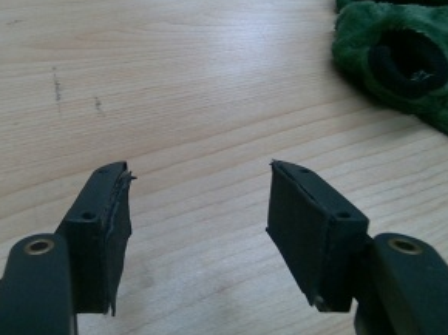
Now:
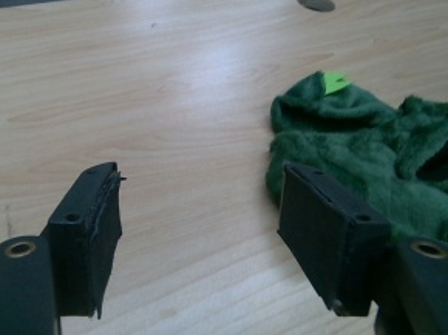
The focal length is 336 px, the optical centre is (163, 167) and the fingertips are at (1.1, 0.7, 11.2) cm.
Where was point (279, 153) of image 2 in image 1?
[348, 24]
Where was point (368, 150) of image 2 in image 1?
out of view
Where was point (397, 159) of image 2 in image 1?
out of view
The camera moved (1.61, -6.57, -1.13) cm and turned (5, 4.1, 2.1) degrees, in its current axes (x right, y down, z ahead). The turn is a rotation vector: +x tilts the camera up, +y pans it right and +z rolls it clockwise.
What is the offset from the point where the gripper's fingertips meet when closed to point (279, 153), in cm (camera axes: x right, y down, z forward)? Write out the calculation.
In image 1: (348, 24)
Lens distortion: small
With the camera's turn undone = (348, 24) rotated by (-5, -4.1, -2.1) degrees = (308, 56)
Parallax in y = 56 - 153 = -97 px
Pixels from centre = 56 - 167 = -111 px
Depth = (focal length * move down - pixels from centre * move ahead) / parallax = (336 * (-6.57) - (-111) * (-1.13)) / (-97) = (-2207.52 - 125.43) / (-97) = -2332.95 / (-97) = 24.1 cm
Right of the camera = (x - centre x) * depth / focal length = (279 - 163) * 24.1 / 336 = 8.3 cm
Down from the camera = (y - centre y) * depth / focal length = (153 - 167) * 24.1 / 336 = -1.0 cm
Offset = (right, down, depth) - fingertips = (8.3, -1.0, 24.1) - (1.1, 0.7, 11.2) = (7.2, -1.7, 12.9) cm
Would closing now pinch that exact spot? no
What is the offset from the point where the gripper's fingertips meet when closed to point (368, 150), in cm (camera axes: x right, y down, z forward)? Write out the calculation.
In image 1: out of view, so can't triangulate
Depth: about 23.9 cm
Right of the camera = (x - centre x) * depth / focal length = (368 - 163) * 23.9 / 336 = 14.6 cm
Down from the camera = (y - centre y) * depth / focal length = (150 - 167) * 23.9 / 336 = -1.2 cm
Offset = (right, down, depth) - fingertips = (14.6, -1.2, 23.9) - (1.1, 0.7, 11.2) = (13.5, -1.9, 12.7) cm
Would closing now pinch that exact spot? no
